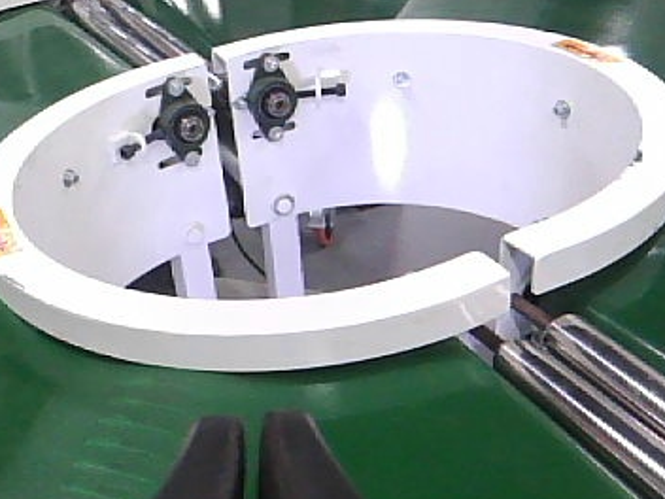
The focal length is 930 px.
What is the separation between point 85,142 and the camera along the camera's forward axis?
0.953 meters

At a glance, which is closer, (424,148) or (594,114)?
(594,114)

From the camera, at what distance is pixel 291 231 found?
1193mm

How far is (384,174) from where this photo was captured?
3.771 feet

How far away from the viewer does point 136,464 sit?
558 mm

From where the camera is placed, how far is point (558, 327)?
2.131 feet

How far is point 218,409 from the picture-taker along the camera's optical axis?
1.948 ft

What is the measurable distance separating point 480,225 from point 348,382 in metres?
0.562

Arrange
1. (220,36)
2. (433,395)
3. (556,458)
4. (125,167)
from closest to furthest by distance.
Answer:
(556,458)
(433,395)
(125,167)
(220,36)

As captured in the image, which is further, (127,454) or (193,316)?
(193,316)

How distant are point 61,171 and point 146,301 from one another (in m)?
0.334

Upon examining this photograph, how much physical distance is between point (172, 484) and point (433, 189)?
1053mm

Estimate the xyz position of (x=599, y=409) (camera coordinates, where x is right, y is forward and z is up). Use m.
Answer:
(0.161, 0.584, -0.097)

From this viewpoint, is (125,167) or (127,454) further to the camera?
(125,167)

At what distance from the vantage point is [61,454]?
56.8 cm

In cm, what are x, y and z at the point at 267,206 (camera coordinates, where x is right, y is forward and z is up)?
(-8.2, 116.7, 5.4)

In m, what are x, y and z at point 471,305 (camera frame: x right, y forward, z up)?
(0.091, 0.630, -0.037)

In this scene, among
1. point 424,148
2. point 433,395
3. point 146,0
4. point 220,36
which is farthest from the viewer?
point 146,0

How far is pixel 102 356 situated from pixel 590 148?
0.535m

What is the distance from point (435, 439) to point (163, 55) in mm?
787

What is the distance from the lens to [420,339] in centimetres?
62.3

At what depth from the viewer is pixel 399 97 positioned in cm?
110.6

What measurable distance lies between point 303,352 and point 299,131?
1.818 ft
